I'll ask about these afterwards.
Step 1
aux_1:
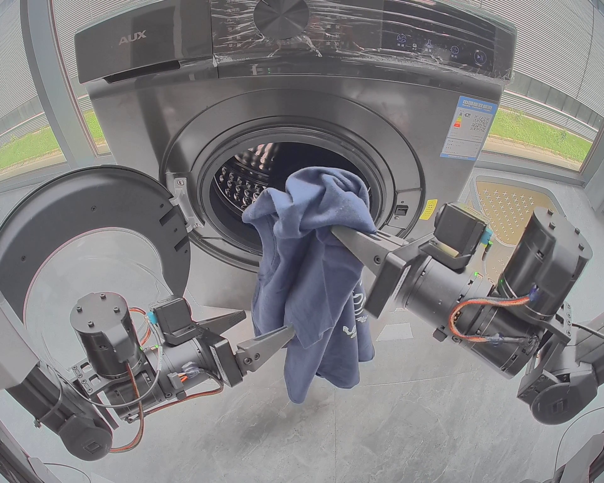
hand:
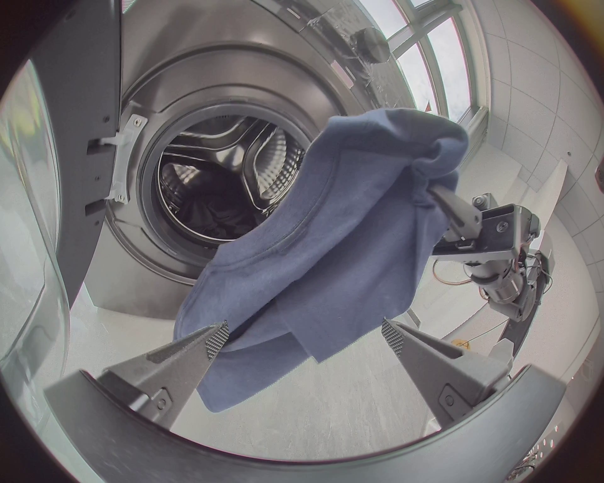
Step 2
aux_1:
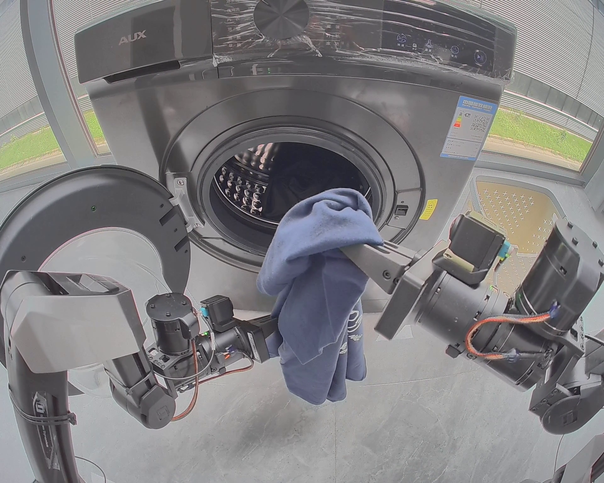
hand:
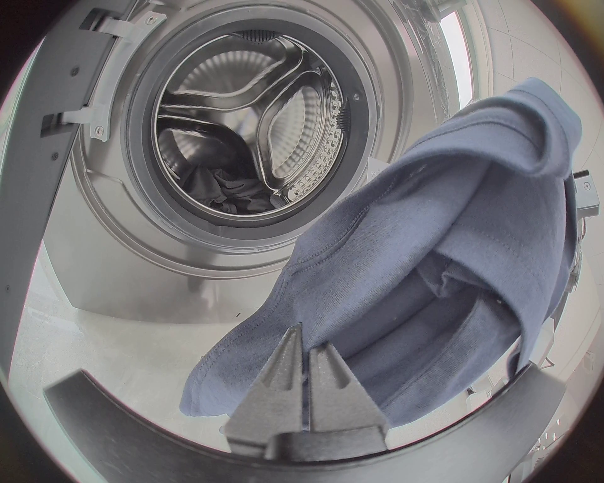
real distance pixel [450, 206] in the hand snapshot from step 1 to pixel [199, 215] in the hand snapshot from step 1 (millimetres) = 471
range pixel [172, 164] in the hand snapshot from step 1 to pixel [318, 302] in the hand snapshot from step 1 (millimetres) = 541
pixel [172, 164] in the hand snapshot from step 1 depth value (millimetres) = 376
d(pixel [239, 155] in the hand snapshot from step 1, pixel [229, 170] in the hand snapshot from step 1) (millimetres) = 61
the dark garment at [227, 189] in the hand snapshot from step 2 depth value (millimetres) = 304
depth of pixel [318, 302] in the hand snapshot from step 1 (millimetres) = 126
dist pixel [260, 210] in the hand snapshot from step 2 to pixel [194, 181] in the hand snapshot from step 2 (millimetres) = 148
